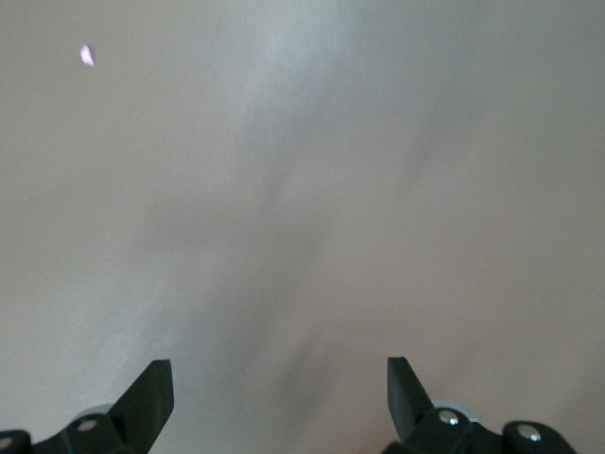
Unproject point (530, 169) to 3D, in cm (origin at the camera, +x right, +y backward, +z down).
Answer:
(17.8, -28.5, -4.6)

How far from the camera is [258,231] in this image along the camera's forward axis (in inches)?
10.63

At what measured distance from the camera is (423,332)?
0.982ft

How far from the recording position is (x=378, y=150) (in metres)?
0.269

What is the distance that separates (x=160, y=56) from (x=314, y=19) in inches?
4.20

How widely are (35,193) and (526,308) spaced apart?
15.23 inches

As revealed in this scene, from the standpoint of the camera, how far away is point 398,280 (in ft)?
0.948

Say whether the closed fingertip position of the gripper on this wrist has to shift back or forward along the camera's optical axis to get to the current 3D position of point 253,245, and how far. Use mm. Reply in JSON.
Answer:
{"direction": "forward", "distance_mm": 108}

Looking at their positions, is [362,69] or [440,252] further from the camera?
[440,252]

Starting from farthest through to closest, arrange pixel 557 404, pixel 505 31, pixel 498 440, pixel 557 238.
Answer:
pixel 557 404
pixel 557 238
pixel 505 31
pixel 498 440

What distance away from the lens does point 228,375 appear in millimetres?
287

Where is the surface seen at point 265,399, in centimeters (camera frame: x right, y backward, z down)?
(-3.2, -29.4, 13.8)

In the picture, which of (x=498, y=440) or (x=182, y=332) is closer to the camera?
(x=498, y=440)

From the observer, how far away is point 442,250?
288 millimetres

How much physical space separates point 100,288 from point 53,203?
0.219 feet

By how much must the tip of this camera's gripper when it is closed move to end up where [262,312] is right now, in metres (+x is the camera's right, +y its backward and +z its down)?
(-0.022, -0.118, 0.005)

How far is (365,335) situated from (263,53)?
22.4cm

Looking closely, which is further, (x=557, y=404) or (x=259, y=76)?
(x=557, y=404)

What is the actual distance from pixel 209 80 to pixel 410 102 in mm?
143

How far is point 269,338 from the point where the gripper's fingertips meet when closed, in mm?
126

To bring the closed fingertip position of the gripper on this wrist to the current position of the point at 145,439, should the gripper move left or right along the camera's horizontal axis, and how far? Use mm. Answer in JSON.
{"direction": "left", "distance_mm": 43}

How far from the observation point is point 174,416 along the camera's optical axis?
0.945ft

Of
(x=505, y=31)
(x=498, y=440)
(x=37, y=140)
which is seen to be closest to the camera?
(x=498, y=440)

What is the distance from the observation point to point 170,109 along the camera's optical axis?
0.248m

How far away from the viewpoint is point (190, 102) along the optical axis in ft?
0.817

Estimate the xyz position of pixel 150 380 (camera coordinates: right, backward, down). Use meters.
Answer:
(-0.054, -0.128, 0.054)

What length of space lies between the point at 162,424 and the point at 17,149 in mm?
214
